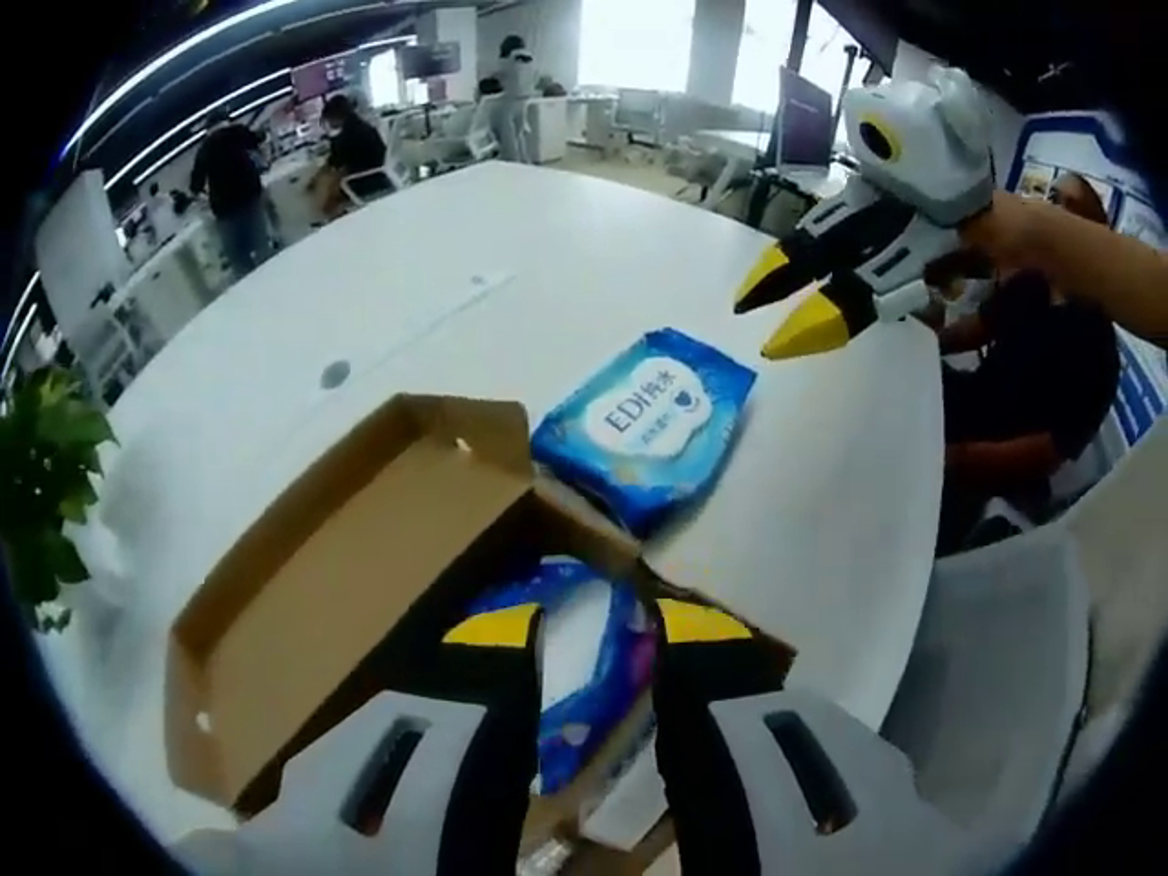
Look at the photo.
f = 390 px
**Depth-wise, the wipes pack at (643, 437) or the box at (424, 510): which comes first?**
The box.

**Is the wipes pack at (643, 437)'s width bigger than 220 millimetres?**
Nope.

